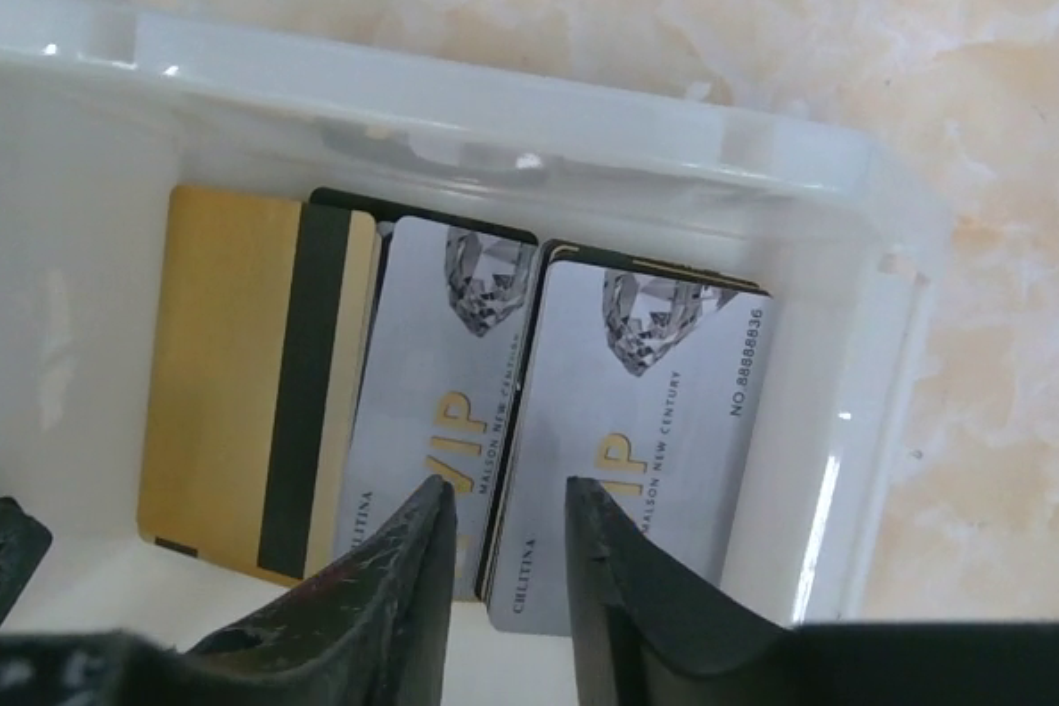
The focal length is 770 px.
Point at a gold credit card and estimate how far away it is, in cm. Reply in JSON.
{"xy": [268, 279], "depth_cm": 17.5}
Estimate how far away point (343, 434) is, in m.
0.174
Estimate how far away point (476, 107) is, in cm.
10.9
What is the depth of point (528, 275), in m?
0.174
